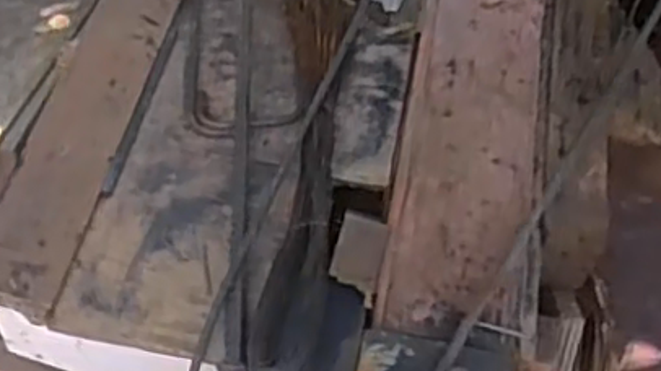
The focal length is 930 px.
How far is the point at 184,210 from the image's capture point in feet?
2.535

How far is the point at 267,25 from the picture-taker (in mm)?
925

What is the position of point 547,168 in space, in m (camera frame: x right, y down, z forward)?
(0.170, -0.013, 0.760)

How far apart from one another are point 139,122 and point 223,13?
170 mm

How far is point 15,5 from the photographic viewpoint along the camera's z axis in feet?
5.427

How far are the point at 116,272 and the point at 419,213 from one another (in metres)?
0.244

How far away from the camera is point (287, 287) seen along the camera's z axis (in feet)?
2.370

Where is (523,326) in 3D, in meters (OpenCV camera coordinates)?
(0.135, 0.100, 0.672)

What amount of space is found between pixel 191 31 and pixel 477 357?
45.0 cm

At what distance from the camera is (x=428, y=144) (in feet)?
2.550

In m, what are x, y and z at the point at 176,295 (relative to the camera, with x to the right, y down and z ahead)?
(-0.122, 0.087, 0.723)

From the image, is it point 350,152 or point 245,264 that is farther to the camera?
point 350,152

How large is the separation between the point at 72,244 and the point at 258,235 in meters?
0.153

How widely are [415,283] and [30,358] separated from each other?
361 mm

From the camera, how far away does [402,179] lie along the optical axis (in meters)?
0.756

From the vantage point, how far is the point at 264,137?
0.832 meters

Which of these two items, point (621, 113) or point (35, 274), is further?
point (621, 113)

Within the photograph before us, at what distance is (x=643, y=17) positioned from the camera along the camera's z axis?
33.65 inches

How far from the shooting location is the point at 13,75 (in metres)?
1.561

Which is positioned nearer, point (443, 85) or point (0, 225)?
point (0, 225)

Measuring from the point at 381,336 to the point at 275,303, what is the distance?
0.095 meters
